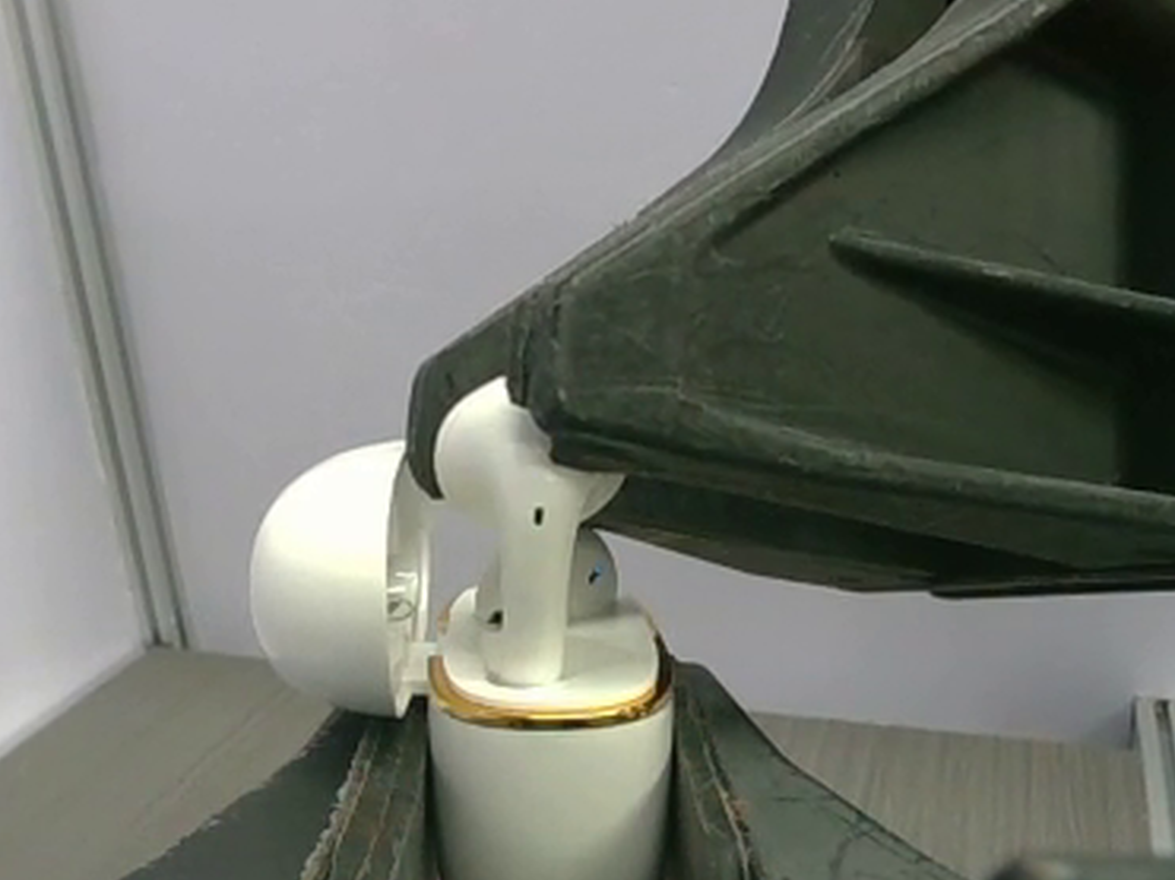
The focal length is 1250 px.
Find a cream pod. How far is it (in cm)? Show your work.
Pixel: (546, 678)
Opposite edges: (360, 450), (661, 877)
Apparent span = sqrt((661 - 360)^2 + (877 - 450)^2) = 522 px
Physical span ≈ 4.9 cm
Distance = focal length * physical span / apparent span = 1250 * 4.9 / 522 = 11.7 cm
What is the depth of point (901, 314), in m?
0.120
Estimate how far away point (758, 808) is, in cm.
9.6
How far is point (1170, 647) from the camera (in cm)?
76.2
